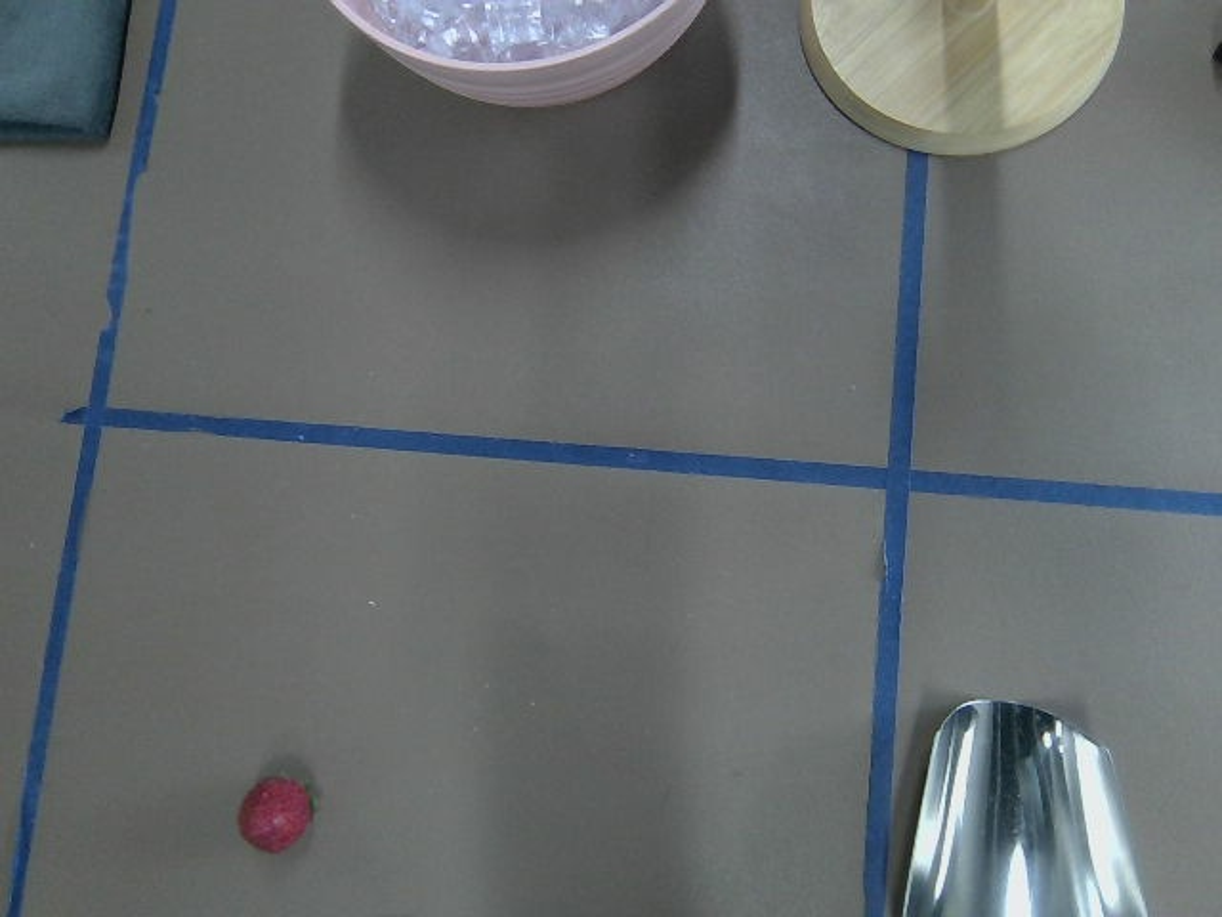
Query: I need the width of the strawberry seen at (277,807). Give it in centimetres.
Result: About 3.0 cm.
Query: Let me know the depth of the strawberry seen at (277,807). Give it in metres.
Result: About 0.390 m.
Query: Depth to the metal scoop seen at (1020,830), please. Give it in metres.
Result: About 0.364 m.
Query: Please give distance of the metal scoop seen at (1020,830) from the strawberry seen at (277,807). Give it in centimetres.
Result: About 31.8 cm.
